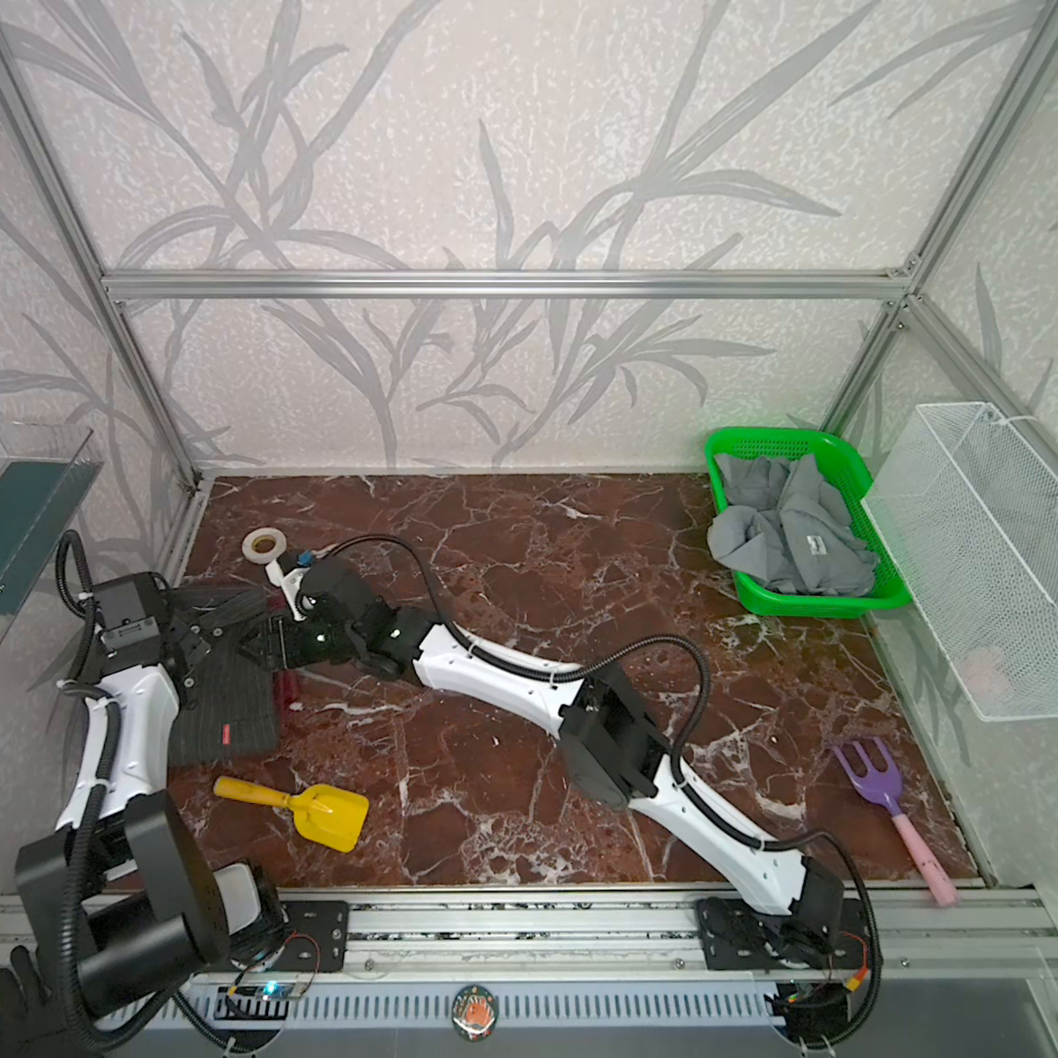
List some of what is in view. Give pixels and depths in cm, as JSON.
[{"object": "black glove", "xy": [23, 1005], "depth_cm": 70.2}, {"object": "green plastic basket", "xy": [799, 535], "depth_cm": 104.8}]
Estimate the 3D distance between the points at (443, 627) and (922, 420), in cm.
63.8
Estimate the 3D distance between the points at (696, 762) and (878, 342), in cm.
72.2
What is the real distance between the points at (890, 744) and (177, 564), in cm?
115.4
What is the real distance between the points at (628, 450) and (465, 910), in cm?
83.9
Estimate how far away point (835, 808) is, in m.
0.857
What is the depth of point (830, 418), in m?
1.172
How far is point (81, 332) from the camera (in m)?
0.961
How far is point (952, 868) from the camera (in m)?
0.809
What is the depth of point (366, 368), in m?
1.117
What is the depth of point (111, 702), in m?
0.545
